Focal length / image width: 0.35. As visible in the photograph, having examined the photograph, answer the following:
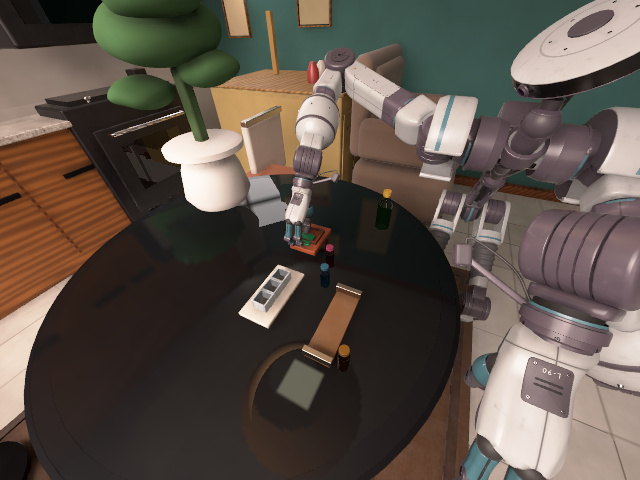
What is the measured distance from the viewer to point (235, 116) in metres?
2.328

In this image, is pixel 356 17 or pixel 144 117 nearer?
pixel 144 117

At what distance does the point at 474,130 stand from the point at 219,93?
7.564 ft

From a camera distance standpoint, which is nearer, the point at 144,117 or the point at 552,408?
the point at 552,408

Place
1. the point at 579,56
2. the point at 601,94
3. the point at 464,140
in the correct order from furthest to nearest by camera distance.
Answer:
the point at 601,94 > the point at 464,140 > the point at 579,56

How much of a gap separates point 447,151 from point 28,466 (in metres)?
1.957

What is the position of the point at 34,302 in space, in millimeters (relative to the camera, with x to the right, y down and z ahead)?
(-1927, 422, 1678)

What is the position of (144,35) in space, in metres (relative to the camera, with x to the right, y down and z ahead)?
(-0.413, -0.481, 0.585)

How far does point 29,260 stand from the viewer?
162.7cm

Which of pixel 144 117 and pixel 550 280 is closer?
pixel 550 280

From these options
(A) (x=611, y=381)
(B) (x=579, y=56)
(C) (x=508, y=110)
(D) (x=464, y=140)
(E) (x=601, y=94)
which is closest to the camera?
(A) (x=611, y=381)

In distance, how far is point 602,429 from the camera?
1085mm

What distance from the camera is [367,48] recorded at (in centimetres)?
236.5

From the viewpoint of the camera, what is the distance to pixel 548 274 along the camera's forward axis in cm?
23.8

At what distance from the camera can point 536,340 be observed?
23.7cm

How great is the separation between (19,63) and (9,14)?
705 mm

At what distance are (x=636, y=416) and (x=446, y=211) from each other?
1244 millimetres

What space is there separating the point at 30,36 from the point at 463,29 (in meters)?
2.888

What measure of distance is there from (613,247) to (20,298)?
2.660 metres

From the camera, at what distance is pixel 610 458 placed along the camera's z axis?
1.014 metres

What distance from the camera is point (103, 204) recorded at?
1.915 metres

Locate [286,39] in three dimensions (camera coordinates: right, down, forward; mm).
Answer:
(-354, -2117, 2626)

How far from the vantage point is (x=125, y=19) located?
568 mm
